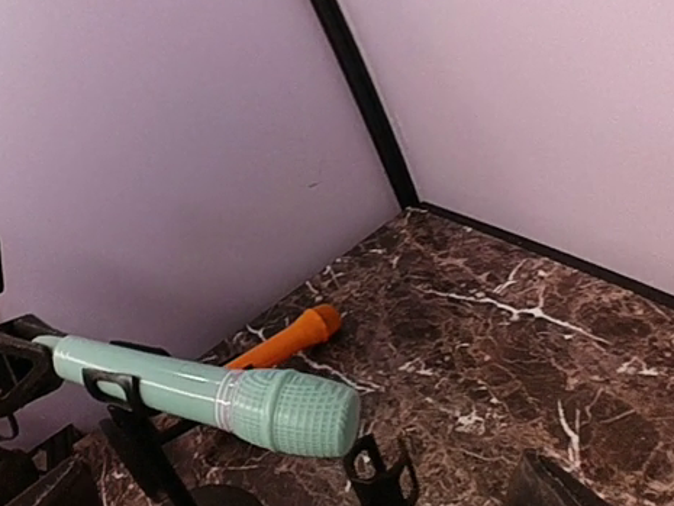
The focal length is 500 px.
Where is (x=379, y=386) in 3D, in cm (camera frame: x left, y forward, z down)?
(-5.0, 56.6, 15.5)

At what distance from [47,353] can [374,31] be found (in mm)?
627

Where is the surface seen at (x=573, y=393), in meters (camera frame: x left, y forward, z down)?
(-0.238, 0.447, 0.140)

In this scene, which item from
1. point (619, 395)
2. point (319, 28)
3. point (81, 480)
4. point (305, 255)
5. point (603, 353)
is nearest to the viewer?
point (81, 480)

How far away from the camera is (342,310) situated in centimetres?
70.7

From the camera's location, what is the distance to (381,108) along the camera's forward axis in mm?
816

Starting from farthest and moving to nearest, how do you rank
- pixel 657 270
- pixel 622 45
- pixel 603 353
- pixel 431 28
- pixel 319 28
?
pixel 319 28
pixel 431 28
pixel 657 270
pixel 603 353
pixel 622 45

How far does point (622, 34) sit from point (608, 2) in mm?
32

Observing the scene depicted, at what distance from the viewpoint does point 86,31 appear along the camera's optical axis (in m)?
0.57

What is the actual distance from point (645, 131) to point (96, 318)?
2.502ft

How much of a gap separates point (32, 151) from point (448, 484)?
2.144ft

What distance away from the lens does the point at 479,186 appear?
28.55 inches

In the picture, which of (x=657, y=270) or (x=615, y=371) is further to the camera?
(x=657, y=270)

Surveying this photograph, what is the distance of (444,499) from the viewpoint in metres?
0.42

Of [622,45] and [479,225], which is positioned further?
[479,225]

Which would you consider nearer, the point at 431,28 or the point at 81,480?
the point at 81,480

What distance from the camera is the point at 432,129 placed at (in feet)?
2.41

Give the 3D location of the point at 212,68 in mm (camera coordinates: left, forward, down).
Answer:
(182, 681, -271)

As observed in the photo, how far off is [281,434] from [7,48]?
620mm

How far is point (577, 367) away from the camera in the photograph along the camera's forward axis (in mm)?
468

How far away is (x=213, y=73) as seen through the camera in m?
0.68

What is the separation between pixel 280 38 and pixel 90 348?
588 millimetres

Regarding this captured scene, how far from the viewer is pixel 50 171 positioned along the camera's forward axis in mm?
605
